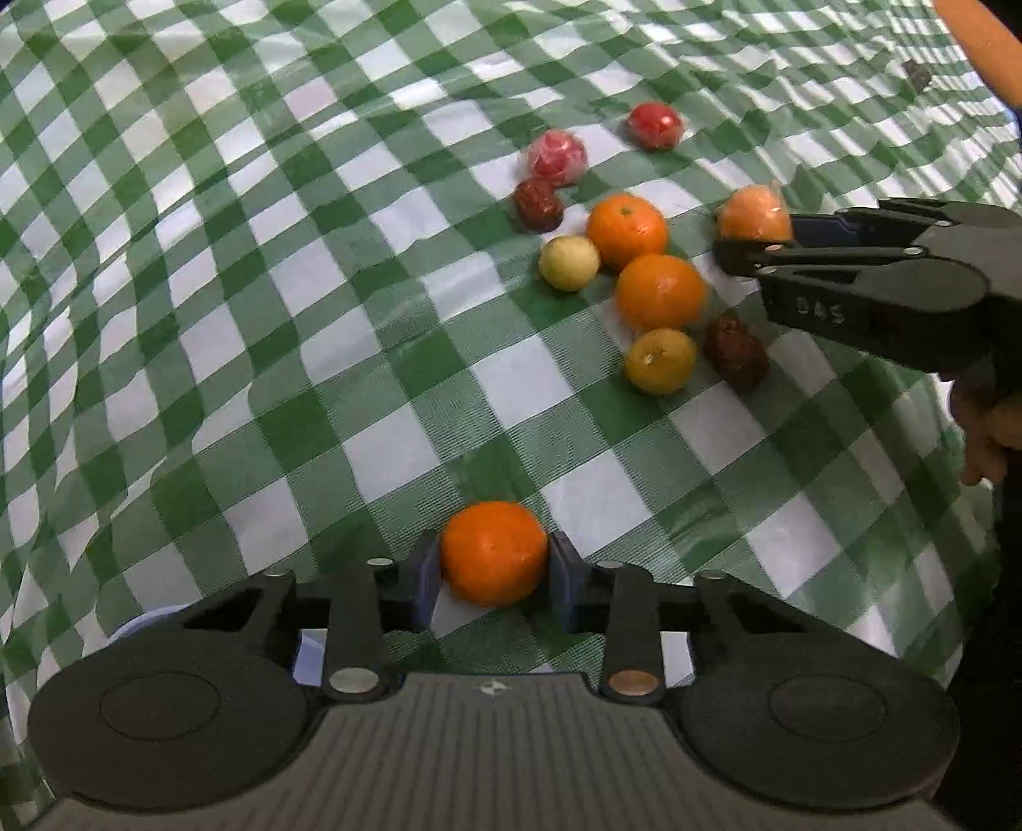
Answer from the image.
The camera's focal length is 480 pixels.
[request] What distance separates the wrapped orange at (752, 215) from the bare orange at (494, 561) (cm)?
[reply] Around 19 cm.
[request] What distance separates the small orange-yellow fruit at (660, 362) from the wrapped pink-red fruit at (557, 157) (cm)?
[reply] Around 12 cm.
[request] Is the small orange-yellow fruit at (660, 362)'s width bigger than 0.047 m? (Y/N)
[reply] N
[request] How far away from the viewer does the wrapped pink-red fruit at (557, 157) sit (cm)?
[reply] 21 cm, roughly.
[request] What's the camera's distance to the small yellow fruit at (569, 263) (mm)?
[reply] Approximately 194 mm.
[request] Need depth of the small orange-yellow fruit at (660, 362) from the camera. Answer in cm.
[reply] The depth is 17 cm.
